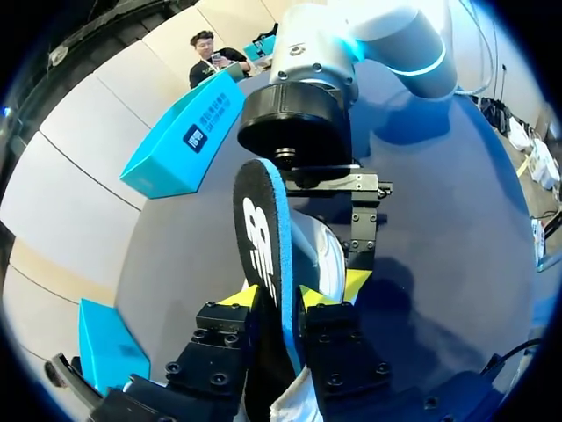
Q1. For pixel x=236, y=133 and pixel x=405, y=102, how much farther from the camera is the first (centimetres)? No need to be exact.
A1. Roughly 18 cm

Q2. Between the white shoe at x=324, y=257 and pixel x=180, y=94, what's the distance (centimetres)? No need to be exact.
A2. Roughly 253 cm

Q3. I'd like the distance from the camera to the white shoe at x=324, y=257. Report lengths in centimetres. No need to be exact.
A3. Roughly 11 cm

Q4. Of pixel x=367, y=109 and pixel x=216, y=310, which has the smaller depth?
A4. Pixel x=216, y=310

